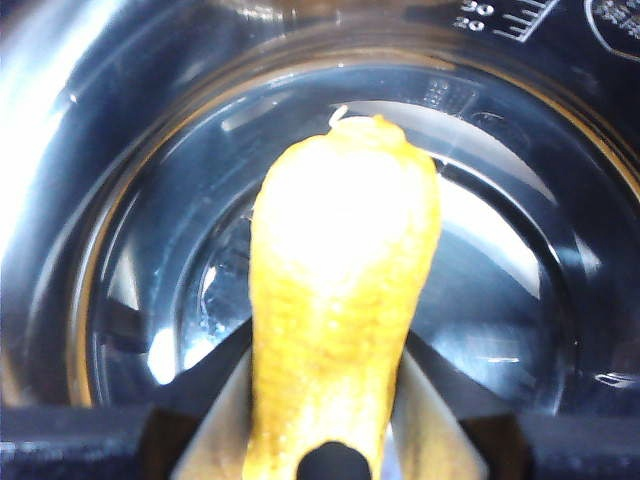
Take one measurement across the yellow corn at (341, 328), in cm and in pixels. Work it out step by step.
Real span ≈ 6.8 cm
Opposite edges: (338, 442), (349, 119)
Span in pixels = √((349 − 338)² + (442 − 119)²) = 323 px
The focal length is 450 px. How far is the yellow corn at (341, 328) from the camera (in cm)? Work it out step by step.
Depth = focal length × real span ÷ span in pixels = 450 × 6.8 ÷ 323 = 9.5 cm
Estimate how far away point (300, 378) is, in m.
0.091
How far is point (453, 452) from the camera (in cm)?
6.5
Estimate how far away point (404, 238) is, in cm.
8.8
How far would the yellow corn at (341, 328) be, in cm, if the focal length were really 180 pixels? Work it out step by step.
Depth = focal length × real span ÷ span in pixels = 180 × 6.8 ÷ 323 = 3.8 cm
